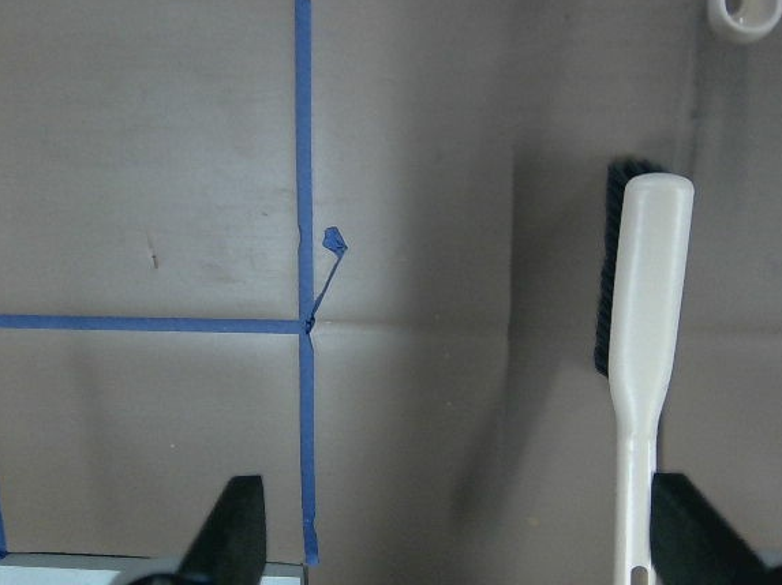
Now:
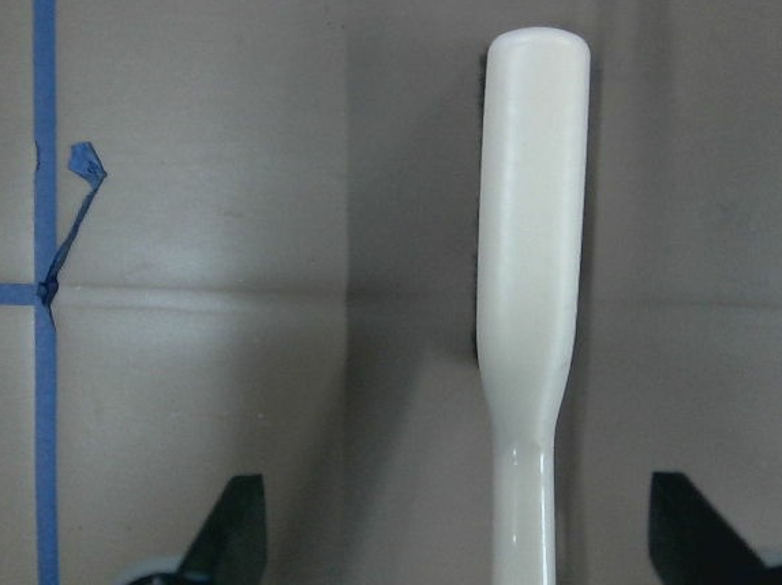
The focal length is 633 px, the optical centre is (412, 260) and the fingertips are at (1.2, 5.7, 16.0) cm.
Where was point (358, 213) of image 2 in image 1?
[518, 269]
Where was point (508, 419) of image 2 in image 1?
[628, 420]
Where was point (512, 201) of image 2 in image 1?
[637, 287]
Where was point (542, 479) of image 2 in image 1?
[648, 457]
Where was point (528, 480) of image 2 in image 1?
[640, 459]
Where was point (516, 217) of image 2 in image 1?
[639, 297]
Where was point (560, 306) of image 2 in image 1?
[664, 350]
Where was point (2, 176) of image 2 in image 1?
[279, 251]
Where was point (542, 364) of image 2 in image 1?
[651, 386]
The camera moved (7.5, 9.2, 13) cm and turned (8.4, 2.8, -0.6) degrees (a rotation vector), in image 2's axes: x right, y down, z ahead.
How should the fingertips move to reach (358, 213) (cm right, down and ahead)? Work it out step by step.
Same point in image 1: (518, 269)
Lens distortion: small
With the camera's turn undone = (518, 269) rotated by (-8.4, -2.8, 0.6) degrees = (487, 363)
Parallax in y = 363 - 213 = 150 px
Pixels from centre = 363 - 260 = 103 px
Depth = (focal length * move down - pixels from centre * move ahead) / parallax = (633 * 9.2 - 103 * 13) / 150 = (5823.6 - 1339) / 150 = 4484.6 / 150 = 29.9 cm
Right of the camera = (x - centre x) * depth / focal length = (358 - 412) * 29.9 / 633 = -2.6 cm
Down from the camera = (y - centre y) * depth / focal length = (213 - 260) * 29.9 / 633 = -2.2 cm
Offset = (right, down, depth) - fingertips = (-2.6, -2.2, 29.9) - (1.2, 5.7, 16.0) = (-3.8, -7.9, 13.9) cm
Between the fingers? no
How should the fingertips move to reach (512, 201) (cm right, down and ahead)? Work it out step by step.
Same point in image 1: (637, 287)
Lens distortion: small
With the camera's turn undone = (637, 287) rotated by (-8.4, -2.8, 0.6) degrees = (605, 382)
Parallax in y = 382 - 201 = 181 px
Pixels from centre = 382 - 260 = 122 px
Depth = (focal length * move down - pixels from centre * move ahead) / parallax = (633 * 9.2 - 122 * 13) / 181 = (5823.6 - 1586) / 181 = 4237.6 / 181 = 23.4 cm
Right of the camera = (x - centre x) * depth / focal length = (512 - 412) * 23.4 / 633 = 3.7 cm
Down from the camera = (y - centre y) * depth / focal length = (201 - 260) * 23.4 / 633 = -2.2 cm
Offset = (right, down, depth) - fingertips = (3.7, -2.2, 23.4) - (1.2, 5.7, 16.0) = (2.5, -7.9, 7.4) cm
Between the fingers? no
